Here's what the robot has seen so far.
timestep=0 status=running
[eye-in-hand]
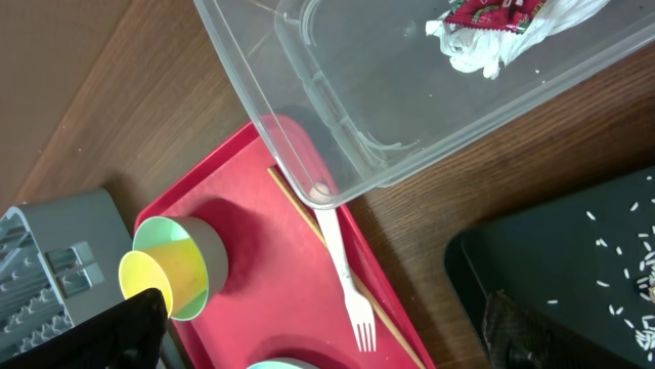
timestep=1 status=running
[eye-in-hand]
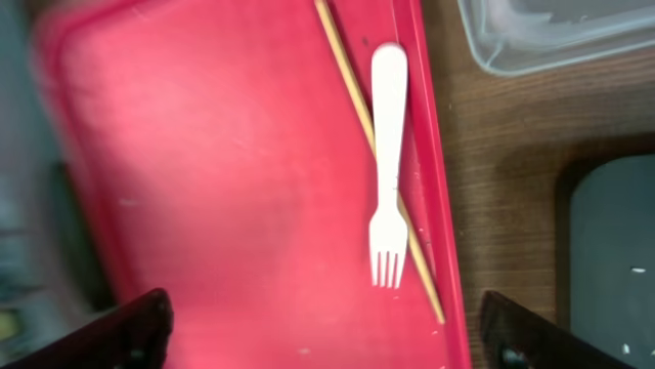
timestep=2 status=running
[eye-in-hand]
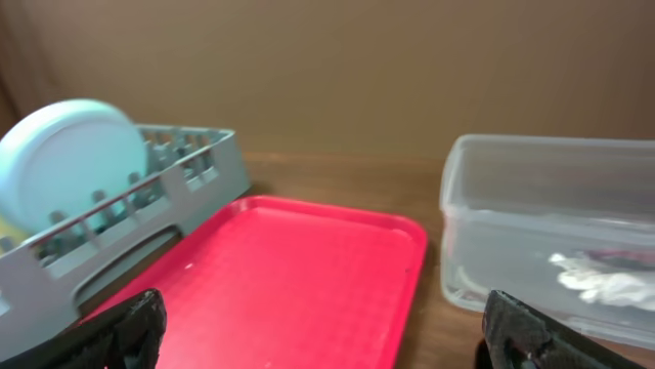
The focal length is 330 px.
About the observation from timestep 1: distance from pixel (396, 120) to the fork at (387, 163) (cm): 2.8
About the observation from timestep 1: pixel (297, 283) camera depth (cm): 27.2
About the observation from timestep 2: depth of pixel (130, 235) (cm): 40.4
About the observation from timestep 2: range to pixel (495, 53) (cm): 49.2
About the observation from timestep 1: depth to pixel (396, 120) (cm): 21.1
